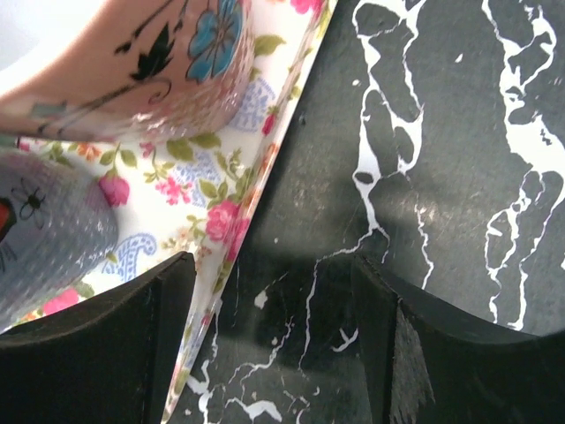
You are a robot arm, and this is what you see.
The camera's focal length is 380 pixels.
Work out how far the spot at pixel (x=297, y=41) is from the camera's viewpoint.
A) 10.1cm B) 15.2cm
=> B) 15.2cm
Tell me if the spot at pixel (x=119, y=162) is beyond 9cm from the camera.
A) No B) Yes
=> B) Yes
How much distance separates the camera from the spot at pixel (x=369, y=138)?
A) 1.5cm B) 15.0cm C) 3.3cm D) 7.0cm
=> B) 15.0cm
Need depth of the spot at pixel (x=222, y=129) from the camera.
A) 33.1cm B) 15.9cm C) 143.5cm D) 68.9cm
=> B) 15.9cm
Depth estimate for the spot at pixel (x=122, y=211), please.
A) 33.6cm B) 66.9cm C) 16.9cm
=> C) 16.9cm
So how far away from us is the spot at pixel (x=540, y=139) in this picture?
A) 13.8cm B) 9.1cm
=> A) 13.8cm
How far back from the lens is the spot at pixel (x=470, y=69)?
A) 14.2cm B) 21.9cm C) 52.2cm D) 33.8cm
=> A) 14.2cm
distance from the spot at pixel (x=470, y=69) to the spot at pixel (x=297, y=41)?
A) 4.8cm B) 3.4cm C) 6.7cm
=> C) 6.7cm
